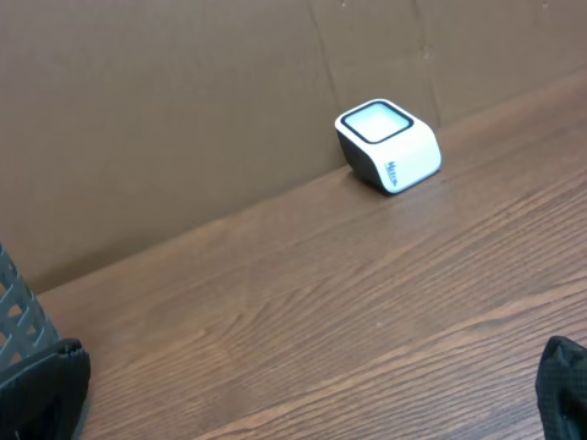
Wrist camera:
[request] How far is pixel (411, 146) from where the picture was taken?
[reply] It's about 48.3 centimeters away.
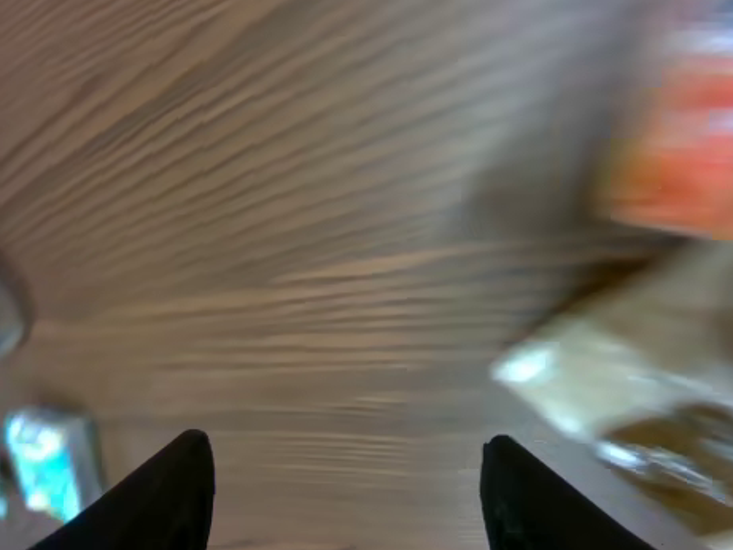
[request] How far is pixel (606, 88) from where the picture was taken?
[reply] It's about 17.6 centimeters away.
